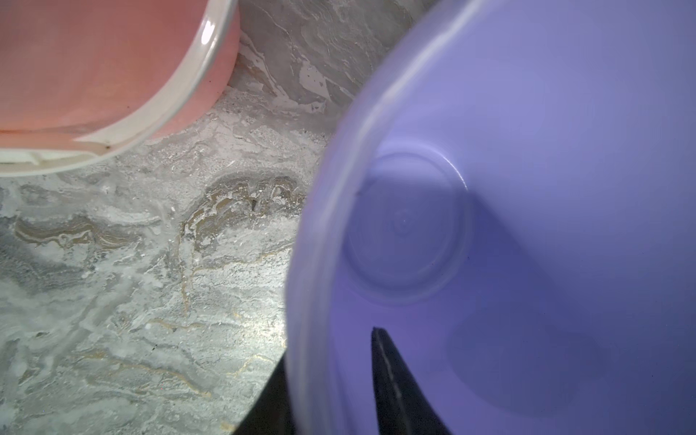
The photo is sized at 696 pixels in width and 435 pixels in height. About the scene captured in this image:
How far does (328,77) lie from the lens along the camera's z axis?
0.692 feet

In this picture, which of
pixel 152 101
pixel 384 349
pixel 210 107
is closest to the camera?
pixel 384 349

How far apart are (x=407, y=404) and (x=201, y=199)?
20.5 cm

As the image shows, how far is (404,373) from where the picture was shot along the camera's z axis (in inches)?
2.53

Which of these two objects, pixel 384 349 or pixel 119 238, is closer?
pixel 384 349

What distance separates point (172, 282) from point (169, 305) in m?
0.019

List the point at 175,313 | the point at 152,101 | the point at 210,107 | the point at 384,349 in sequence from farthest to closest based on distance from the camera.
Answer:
the point at 175,313 > the point at 210,107 > the point at 152,101 > the point at 384,349

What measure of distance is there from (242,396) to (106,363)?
0.749 feet

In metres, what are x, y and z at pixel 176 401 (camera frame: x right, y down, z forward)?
(-0.147, 0.162, 0.216)

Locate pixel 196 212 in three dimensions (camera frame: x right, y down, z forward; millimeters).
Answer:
(-123, 5, 204)

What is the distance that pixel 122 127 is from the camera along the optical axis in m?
0.101

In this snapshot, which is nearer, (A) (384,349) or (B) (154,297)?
(A) (384,349)

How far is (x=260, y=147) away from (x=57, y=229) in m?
0.169

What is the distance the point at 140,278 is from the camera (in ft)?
0.663

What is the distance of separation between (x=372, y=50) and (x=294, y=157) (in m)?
0.111

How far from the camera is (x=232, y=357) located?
22.3 cm

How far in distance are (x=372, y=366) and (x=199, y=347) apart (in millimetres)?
204

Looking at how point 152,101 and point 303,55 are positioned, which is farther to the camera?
point 303,55

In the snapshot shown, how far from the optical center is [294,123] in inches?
8.29

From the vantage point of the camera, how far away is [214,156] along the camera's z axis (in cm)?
20.2

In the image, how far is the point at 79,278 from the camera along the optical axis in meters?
0.196

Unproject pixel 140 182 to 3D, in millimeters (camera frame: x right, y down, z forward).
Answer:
(-162, -17, 195)

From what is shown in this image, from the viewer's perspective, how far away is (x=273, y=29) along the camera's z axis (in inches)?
7.80
